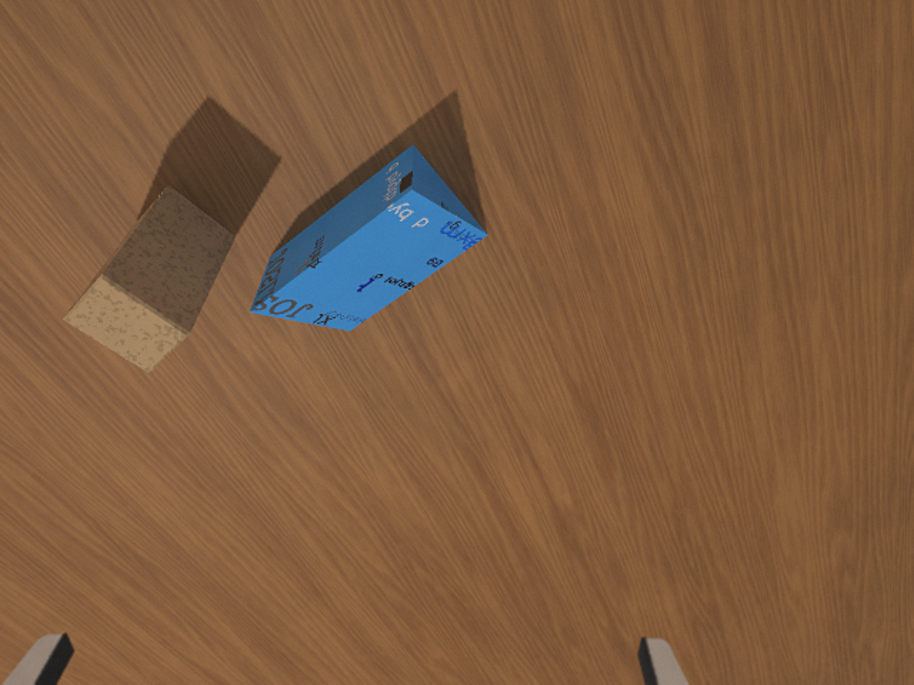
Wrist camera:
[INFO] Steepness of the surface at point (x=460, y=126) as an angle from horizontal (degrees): 0
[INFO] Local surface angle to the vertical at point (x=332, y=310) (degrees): 49
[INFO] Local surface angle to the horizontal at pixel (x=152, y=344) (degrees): 0
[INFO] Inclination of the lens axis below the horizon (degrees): 54
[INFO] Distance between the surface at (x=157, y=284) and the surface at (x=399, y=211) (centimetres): 7.3
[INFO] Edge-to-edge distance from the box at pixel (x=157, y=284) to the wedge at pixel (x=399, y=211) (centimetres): 1.4
